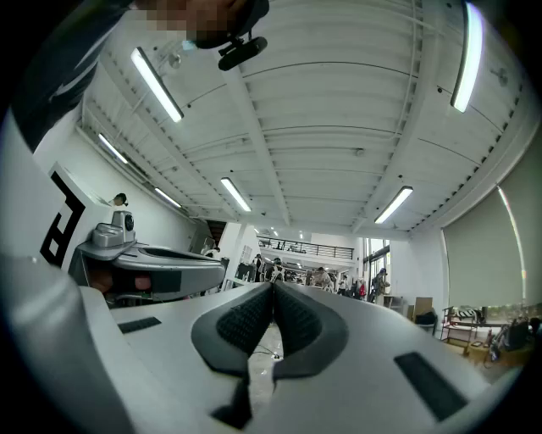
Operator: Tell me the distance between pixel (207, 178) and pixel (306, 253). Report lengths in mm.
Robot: 5613 mm
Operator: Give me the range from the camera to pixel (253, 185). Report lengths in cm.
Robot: 301.0 cm
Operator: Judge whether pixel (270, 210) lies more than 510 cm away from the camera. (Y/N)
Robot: N
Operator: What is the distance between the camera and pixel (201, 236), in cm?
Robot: 546.5 cm
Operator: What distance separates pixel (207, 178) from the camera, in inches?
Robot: 124.4 in
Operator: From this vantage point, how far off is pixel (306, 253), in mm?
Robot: 6355 mm
